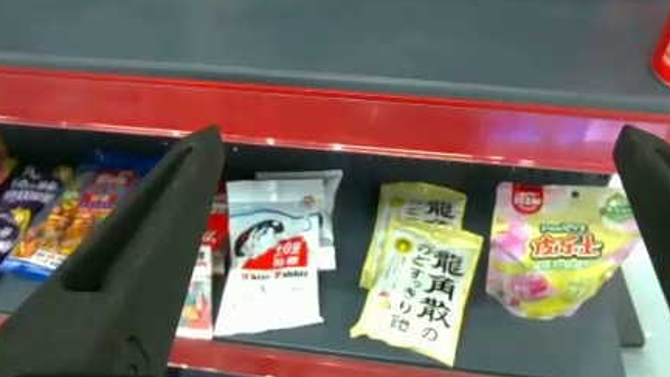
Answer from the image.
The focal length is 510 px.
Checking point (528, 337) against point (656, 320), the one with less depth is point (528, 337).
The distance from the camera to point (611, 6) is 38.4 cm.
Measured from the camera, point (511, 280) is 63.0 cm away.
